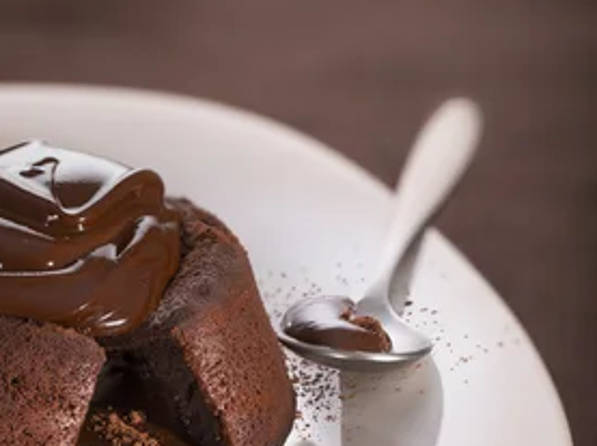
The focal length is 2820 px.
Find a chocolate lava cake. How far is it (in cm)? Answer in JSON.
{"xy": [48, 332], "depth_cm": 43.6}
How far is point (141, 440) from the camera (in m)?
0.45
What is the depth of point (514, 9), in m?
0.66
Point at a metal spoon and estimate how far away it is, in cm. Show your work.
Pixel: (404, 229)
Endpoints: (332, 367), (470, 102)
Size in the image = √((470 - 332)² + (367 - 102)²) = 299 px
Actual size ≈ 5.5 cm
Depth = focal length × actual size / size in the image = 2820 × 5.5 / 299 = 51.9 cm
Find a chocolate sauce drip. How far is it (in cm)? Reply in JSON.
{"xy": [16, 251], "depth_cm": 43.6}
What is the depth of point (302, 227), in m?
0.51
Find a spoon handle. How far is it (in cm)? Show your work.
Pixel: (427, 179)
Endpoints: (371, 294), (468, 100)
Size in the image = √((468 - 371)² + (294 - 100)²) = 217 px
Actual size ≈ 4.0 cm
Depth = focal length × actual size / size in the image = 2820 × 4.0 / 217 = 52.0 cm
